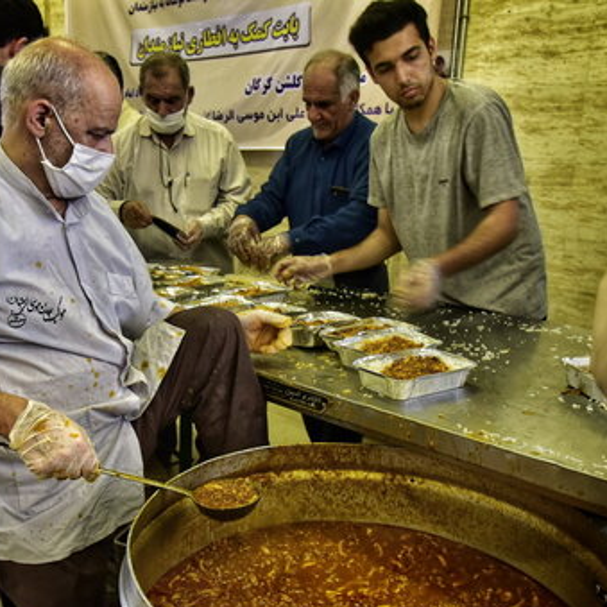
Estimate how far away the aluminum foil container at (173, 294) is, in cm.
291.8
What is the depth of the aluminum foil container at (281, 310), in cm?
258.8
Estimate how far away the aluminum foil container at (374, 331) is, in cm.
225.8
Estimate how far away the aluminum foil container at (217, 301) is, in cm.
266.4
